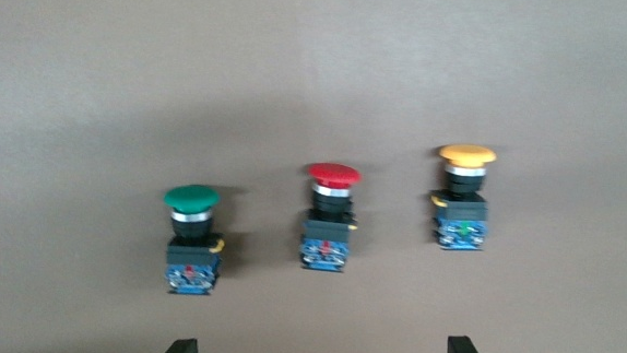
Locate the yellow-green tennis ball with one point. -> No yellow-green tennis ball in view.
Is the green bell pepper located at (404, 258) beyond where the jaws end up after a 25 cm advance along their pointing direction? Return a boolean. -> Not in this picture.
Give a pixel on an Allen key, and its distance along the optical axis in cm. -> Can't see any Allen key.
